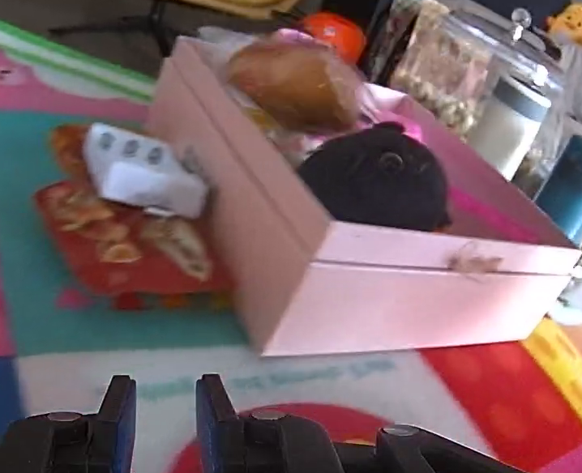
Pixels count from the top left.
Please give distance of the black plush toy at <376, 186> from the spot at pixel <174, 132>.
About 12.8 cm.
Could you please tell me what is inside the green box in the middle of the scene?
The box is pink, not green.
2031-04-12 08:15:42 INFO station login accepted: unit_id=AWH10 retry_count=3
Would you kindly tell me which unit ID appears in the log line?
The unit ID in the log line is AWH10.
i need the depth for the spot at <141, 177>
The camera is 26.0 cm from the spot at <141, 177>.
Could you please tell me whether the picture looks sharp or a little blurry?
The picture looks a little blurry.
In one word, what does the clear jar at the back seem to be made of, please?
Glass
